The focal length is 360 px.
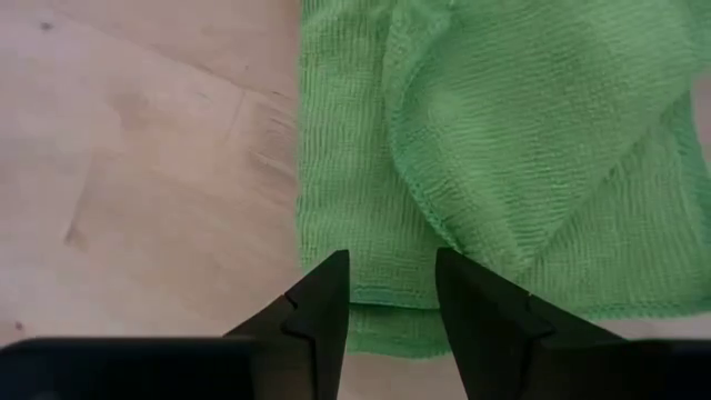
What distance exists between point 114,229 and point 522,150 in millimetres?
168

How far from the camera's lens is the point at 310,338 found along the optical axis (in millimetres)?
58

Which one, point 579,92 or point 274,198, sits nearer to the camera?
point 579,92

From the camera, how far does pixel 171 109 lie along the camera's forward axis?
0.154m

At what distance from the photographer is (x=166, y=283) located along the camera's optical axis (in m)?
0.152

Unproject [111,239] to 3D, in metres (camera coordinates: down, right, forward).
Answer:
(0.017, -0.108, 0.157)

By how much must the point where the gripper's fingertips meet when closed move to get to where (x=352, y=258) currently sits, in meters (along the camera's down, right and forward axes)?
(0.001, -0.012, 0.015)

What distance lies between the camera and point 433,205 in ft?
0.384

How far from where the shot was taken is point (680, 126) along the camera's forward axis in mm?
115

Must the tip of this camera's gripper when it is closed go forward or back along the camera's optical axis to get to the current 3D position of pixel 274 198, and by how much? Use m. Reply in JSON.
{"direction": "forward", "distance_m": 0.035}

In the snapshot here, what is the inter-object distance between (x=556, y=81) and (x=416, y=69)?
0.145ft

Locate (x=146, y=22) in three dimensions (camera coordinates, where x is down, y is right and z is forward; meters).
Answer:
(-0.079, -0.092, 0.157)

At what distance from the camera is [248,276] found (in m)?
0.146

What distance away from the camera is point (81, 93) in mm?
162

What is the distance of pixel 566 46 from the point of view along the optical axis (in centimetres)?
11.1

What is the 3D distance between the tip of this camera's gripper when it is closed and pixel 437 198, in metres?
0.026

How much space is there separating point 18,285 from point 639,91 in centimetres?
25.9

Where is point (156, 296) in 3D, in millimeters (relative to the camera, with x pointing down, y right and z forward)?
(40, -86, 153)

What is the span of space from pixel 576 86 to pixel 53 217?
0.217 m

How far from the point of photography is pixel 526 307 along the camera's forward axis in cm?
6.8

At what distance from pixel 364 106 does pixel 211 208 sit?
76 millimetres

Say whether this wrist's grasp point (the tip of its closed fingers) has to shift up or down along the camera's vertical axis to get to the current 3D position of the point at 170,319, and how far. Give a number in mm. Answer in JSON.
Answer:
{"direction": "down", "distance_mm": 31}

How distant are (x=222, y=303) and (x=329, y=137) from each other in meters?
0.082

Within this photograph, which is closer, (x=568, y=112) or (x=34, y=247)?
(x=568, y=112)

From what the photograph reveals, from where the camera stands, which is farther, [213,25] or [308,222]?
[213,25]
